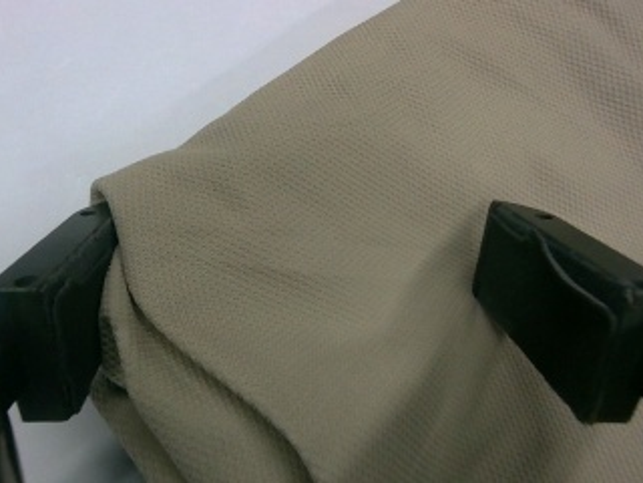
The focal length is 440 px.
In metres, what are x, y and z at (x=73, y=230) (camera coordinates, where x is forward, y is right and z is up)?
(0.076, -0.046, 0.002)

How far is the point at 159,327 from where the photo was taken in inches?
3.09

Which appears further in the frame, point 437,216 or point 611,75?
point 611,75

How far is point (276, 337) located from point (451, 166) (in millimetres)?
59

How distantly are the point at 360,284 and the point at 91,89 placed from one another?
0.091 meters

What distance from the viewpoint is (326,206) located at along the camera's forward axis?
0.099m

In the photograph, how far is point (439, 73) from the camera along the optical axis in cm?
11.8

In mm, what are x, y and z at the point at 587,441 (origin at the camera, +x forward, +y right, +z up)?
(93, 54, -41)

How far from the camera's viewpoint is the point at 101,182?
8.5 cm

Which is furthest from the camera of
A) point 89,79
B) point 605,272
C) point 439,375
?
point 89,79

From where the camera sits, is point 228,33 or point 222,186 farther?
point 228,33

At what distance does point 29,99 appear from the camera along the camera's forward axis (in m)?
0.111

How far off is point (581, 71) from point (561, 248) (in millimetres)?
80

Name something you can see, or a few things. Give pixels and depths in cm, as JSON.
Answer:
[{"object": "cloth", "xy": [376, 182], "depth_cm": 10.3}]

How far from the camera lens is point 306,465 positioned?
77 mm

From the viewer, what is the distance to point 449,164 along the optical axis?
0.108m

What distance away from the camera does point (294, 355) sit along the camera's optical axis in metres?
0.085

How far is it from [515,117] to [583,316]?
0.067m
